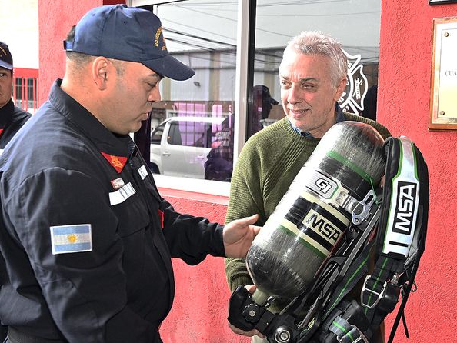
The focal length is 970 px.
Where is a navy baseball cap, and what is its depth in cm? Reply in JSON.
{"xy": [127, 38], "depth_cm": 211.6}
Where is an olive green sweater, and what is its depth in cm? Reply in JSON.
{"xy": [269, 177], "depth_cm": 265.4}
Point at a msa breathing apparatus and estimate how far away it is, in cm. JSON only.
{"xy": [339, 251], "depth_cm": 208.7}
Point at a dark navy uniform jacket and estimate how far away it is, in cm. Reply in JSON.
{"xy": [91, 248], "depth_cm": 198.5}
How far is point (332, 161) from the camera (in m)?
2.070
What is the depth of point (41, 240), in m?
1.972
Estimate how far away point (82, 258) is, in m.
1.982
